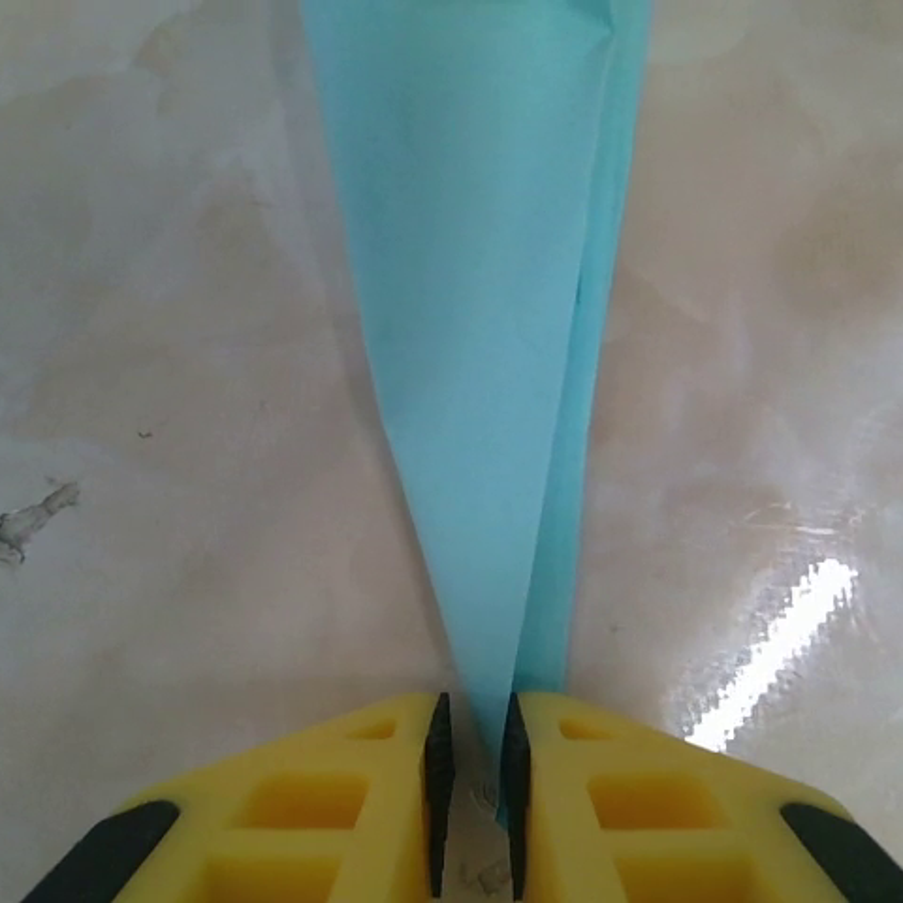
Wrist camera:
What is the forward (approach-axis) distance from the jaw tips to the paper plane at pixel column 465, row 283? 1.1 in ahead.
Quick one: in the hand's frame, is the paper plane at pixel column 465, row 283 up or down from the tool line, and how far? Move the gripper 2.0 in up.
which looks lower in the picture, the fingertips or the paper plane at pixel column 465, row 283 The fingertips are lower in the picture.
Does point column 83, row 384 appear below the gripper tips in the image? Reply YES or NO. NO.
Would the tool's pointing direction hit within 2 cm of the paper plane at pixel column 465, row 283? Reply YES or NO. NO
